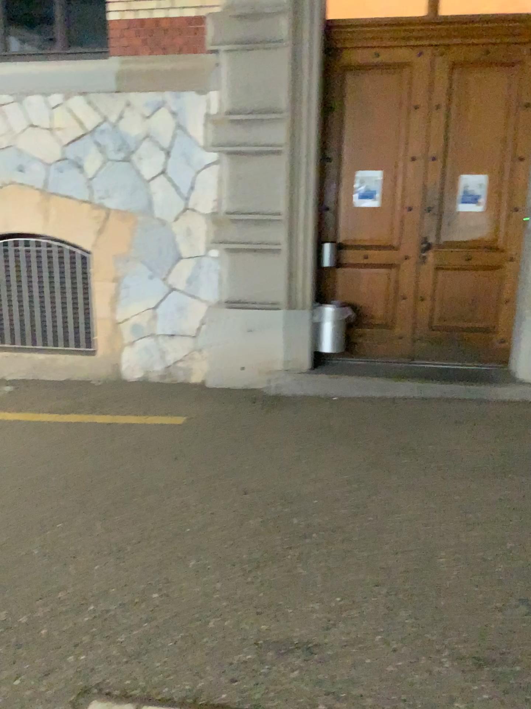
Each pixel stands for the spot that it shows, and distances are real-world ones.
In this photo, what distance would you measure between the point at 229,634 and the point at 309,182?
356cm

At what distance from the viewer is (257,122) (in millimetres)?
4824

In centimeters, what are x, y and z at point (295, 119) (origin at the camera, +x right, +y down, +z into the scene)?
(25, -180, 466)

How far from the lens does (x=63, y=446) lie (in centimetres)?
407

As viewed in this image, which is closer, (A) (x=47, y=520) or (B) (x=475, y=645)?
(B) (x=475, y=645)

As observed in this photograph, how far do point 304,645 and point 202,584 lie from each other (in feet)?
1.83

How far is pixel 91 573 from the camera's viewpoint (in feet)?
8.62

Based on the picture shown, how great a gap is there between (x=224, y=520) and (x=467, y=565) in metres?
1.19

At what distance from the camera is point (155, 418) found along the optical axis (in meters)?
4.57

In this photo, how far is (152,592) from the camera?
247 cm

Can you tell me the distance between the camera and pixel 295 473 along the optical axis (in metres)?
3.56

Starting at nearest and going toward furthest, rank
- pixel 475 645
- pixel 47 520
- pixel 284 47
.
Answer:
pixel 475 645 → pixel 47 520 → pixel 284 47

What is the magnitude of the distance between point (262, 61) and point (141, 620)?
13.8ft

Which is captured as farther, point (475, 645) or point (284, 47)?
point (284, 47)

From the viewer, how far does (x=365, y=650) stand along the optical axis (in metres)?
2.13

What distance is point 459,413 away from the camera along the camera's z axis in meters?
4.48

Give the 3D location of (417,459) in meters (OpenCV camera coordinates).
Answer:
(0.96, 0.71, 3.69)

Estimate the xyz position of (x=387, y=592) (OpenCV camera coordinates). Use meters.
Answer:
(0.51, 1.02, 2.44)

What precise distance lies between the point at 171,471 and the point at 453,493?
1.67 meters

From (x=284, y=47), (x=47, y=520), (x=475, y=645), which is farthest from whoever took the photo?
(x=284, y=47)

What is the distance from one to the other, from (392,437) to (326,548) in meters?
1.45

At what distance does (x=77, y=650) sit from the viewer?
216 cm
